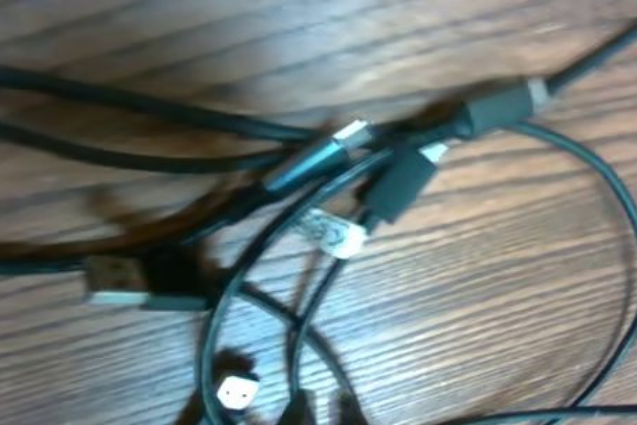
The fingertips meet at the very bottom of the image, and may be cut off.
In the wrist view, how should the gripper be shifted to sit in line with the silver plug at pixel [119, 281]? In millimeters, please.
The offset is 48 mm left and 19 mm up.
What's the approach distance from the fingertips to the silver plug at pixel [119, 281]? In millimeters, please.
22 mm forward.
